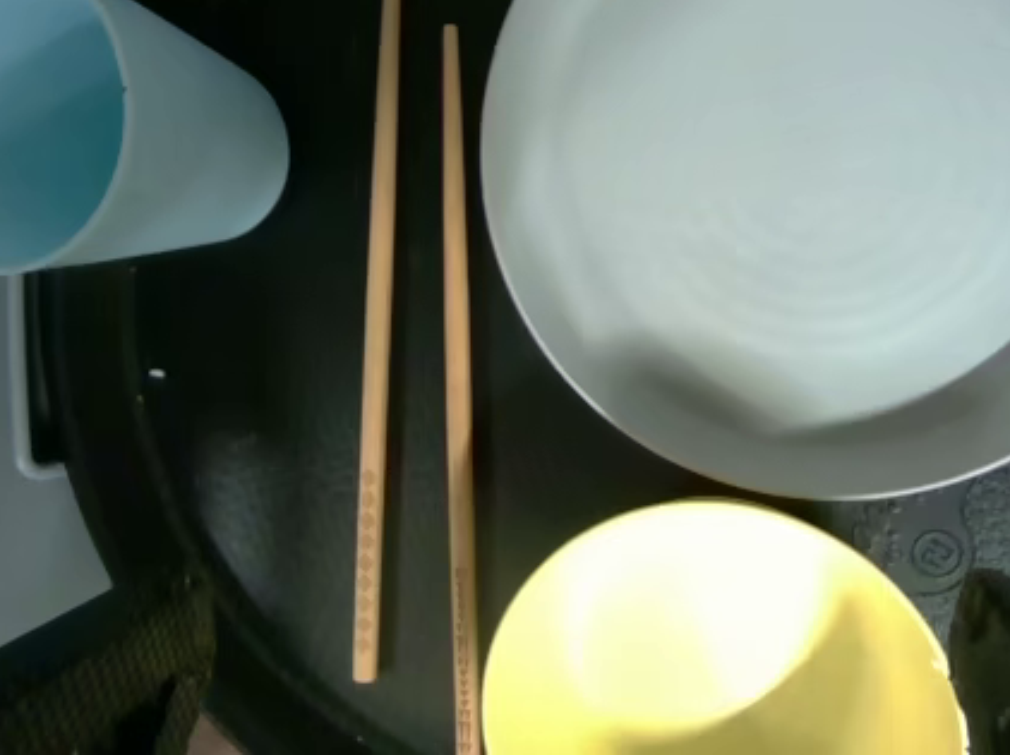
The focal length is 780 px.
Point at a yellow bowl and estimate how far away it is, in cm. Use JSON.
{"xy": [708, 636], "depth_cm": 23.8}
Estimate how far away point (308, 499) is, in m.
0.263
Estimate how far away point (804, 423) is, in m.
0.229
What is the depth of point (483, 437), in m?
0.249
